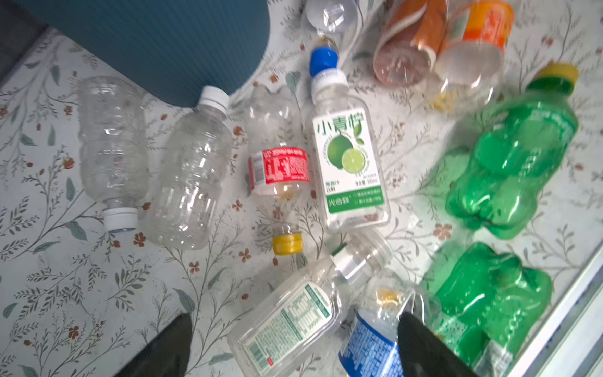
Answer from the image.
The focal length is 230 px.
the white-green label at (291, 323) ↔ the blue-label bottle at (369, 352) distance: 65 millimetres
sensor-to-blue-label bottle at (369, 352) distance: 182 millimetres
the white-green label at (291, 323) z-depth: 185 millimetres
camera-nearest of the spot at (515, 40) and the spot at (504, 257): The spot at (504, 257)
